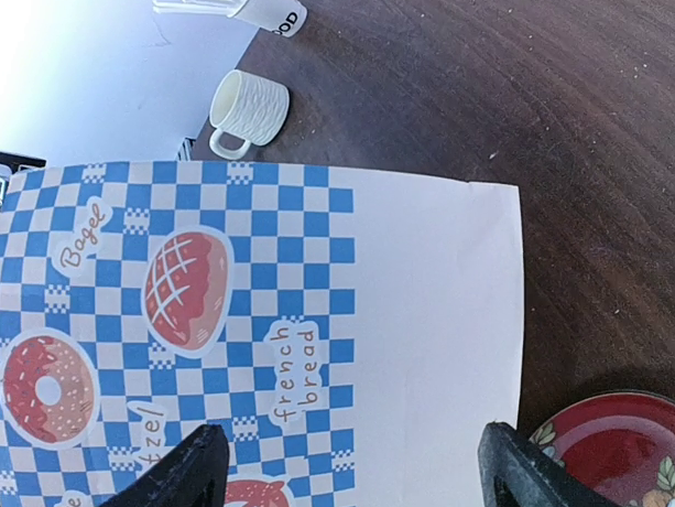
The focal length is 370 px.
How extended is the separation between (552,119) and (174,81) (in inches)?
29.76

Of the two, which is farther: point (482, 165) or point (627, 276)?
point (482, 165)

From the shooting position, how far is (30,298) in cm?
12.3

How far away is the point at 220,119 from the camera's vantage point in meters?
0.512

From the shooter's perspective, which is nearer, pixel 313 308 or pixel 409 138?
pixel 313 308

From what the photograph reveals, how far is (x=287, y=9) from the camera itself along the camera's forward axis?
498 millimetres

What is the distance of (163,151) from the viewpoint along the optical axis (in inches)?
33.07

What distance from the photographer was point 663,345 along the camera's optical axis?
0.576 ft

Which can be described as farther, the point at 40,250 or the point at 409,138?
the point at 409,138

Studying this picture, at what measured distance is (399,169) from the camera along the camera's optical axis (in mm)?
356

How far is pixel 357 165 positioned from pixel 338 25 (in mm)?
232

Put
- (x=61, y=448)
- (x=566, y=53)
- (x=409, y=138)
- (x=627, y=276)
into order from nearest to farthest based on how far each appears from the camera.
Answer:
(x=61, y=448)
(x=627, y=276)
(x=566, y=53)
(x=409, y=138)

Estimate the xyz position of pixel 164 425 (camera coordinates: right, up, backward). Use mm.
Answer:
(-73, -72, -134)

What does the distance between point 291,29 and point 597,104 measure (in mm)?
483

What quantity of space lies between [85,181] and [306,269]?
109 millimetres

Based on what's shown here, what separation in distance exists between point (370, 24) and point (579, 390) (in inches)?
17.92

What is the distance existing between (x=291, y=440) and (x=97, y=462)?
0.292 ft

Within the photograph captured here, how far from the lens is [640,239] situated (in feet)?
0.642

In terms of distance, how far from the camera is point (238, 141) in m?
0.560

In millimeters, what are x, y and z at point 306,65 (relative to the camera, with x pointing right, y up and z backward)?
(-46, 274, -499)

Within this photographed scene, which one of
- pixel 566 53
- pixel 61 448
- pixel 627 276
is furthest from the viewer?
pixel 566 53

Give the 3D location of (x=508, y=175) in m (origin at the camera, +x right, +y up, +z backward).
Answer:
(0.137, 0.062, -0.275)

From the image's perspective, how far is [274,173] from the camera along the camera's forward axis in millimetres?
163
